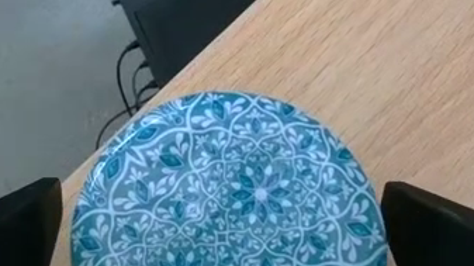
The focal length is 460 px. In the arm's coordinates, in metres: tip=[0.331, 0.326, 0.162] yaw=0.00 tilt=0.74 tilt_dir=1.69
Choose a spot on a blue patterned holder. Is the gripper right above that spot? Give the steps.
Blue patterned holder: pixel (231, 231)
Going straight down, the gripper lands at: (219, 200)
Gap right in the picture: about 0.002 m
Gap up in the picture: about -0.011 m
Picture right, in the arm's axes = (cos(yaw), sin(yaw)) = (cos(0.00), sin(0.00)) = (1.000, 0.000)
Picture up, in the arm's axes = (-sin(yaw), cos(yaw)) = (0.000, 1.000)
Move = gap right * picture right + gap up * picture up = 0.002 * (1.000, 0.000) + (-0.011) * (0.000, 1.000) = (0.002, -0.011) m
Target = tip + move = (0.331, 0.326) + (0.002, -0.011) = (0.333, 0.315) m
Distance to move = sqrt(0.002^2 + (-0.011)^2) = 0.011 m
Lined up (within 0.02 m)? 0.011 < 0.02, so yes
